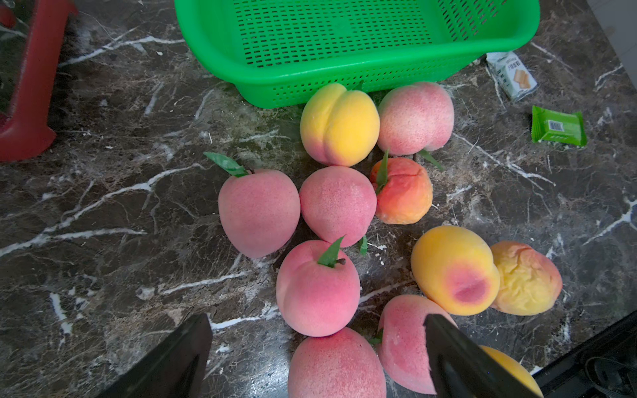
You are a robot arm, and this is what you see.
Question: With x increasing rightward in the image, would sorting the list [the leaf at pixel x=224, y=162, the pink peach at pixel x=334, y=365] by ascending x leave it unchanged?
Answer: Yes

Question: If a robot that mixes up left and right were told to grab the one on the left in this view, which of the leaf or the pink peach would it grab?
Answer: The pink peach

